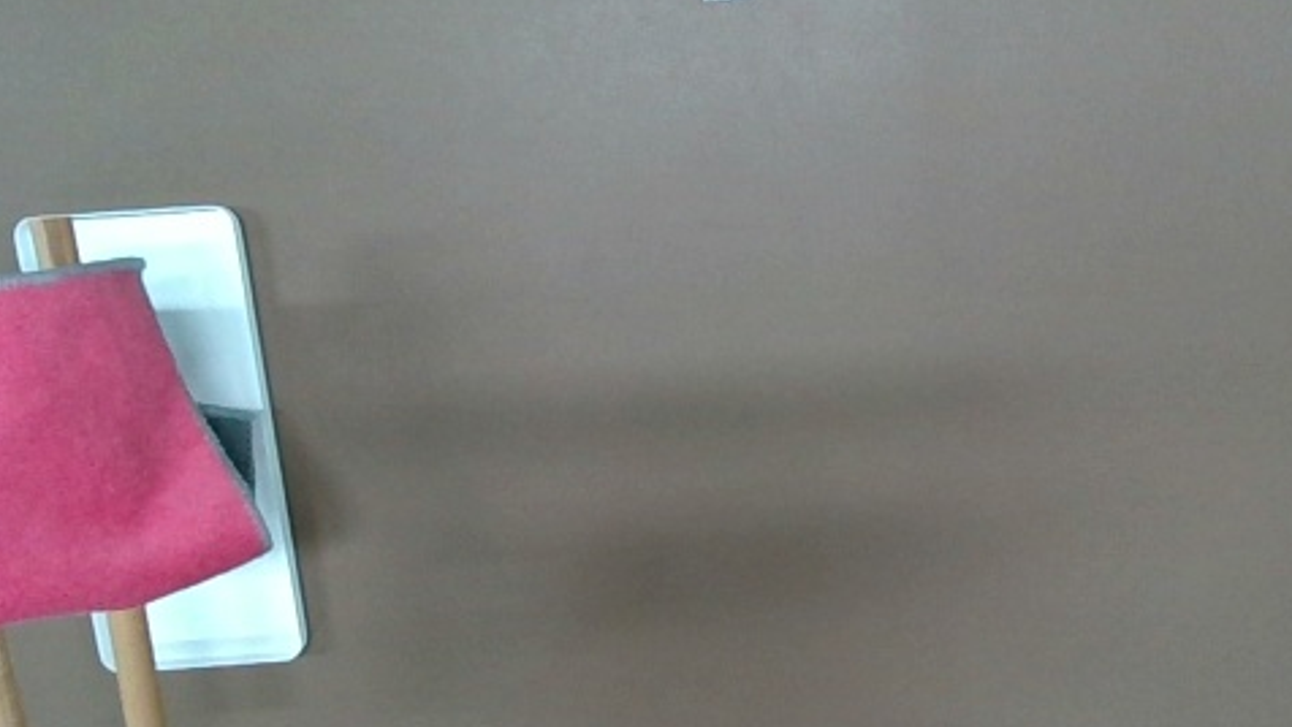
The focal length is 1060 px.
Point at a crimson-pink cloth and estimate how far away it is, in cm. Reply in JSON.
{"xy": [66, 486], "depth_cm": 41.7}
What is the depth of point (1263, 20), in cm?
52.2
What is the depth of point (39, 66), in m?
0.504
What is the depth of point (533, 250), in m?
0.531
